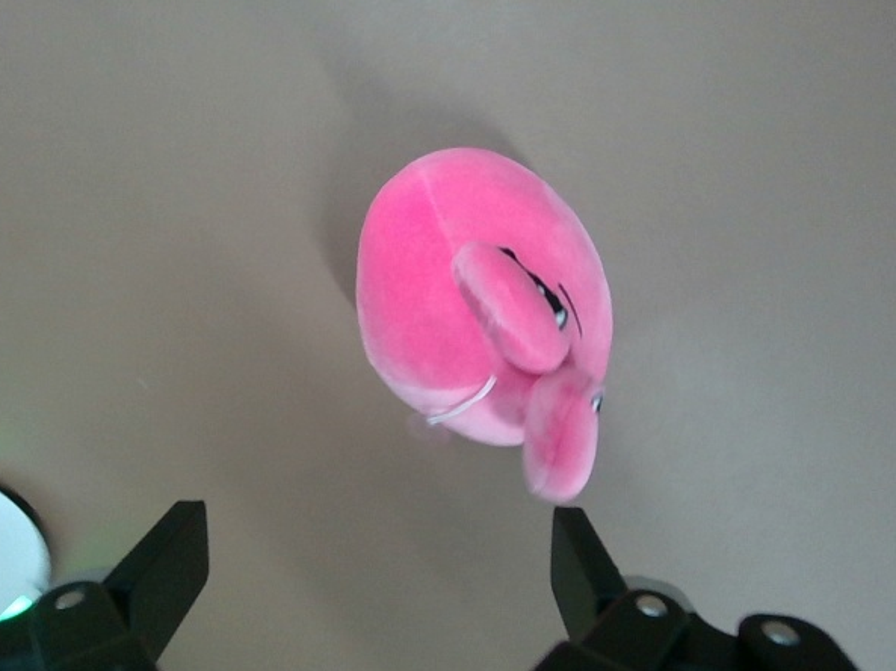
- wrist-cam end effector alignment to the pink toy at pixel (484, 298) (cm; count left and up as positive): -4, +6
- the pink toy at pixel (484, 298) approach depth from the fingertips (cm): 8
